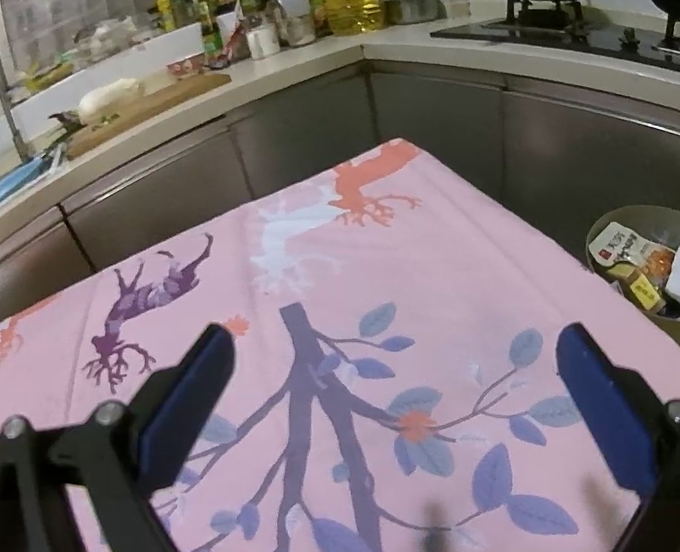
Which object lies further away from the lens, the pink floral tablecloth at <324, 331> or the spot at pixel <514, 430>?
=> the pink floral tablecloth at <324, 331>
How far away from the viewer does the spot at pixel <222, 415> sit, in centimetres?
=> 31.3 cm
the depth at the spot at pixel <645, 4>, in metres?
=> 0.593 m
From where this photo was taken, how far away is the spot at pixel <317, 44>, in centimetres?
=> 91.9 cm
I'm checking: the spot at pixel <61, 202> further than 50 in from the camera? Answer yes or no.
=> no
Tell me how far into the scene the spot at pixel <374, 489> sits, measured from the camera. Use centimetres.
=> 24.6 cm
